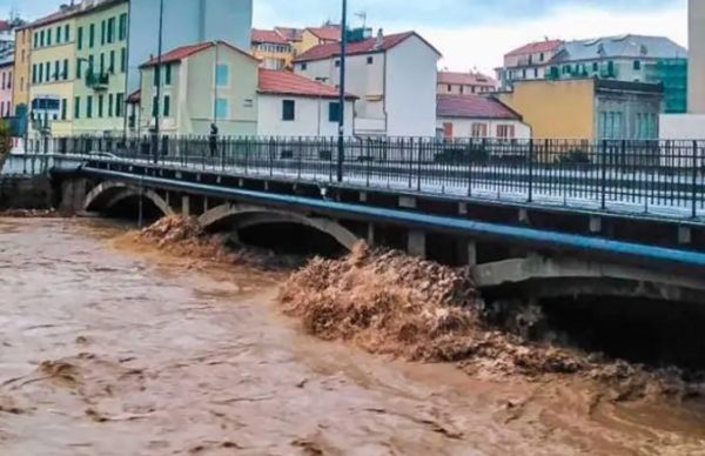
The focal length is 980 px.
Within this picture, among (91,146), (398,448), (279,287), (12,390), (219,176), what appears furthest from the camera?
(91,146)

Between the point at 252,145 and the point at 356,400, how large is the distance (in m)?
17.1

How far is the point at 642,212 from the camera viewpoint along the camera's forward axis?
1338 cm

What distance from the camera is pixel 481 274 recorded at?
1659 centimetres

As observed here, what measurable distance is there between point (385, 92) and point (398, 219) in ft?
134

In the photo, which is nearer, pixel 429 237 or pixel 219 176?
pixel 429 237

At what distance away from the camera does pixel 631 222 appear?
44.8 ft

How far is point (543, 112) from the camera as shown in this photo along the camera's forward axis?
59.7m

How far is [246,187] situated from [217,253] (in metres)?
2.34

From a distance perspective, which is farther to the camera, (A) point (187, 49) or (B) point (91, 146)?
(A) point (187, 49)

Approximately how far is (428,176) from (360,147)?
3.65 metres

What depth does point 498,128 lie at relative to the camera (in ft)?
201

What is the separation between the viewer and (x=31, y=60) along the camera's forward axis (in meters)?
79.1

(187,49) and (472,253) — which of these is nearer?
(472,253)

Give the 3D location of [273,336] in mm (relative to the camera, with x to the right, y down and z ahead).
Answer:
(-1409, 1931, 17422)

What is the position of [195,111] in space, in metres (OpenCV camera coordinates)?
(-8.74, -6.51, 54.62)

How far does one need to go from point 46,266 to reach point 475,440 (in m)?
18.1

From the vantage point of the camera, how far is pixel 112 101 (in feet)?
210

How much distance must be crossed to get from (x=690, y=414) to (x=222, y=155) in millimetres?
20056

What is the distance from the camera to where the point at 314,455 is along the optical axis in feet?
35.0

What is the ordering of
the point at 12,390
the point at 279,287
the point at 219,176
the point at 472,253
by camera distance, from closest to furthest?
1. the point at 12,390
2. the point at 472,253
3. the point at 279,287
4. the point at 219,176

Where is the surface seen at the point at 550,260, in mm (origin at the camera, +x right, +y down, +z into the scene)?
(3002, 490, 14867)

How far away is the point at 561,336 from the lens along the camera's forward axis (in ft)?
51.8
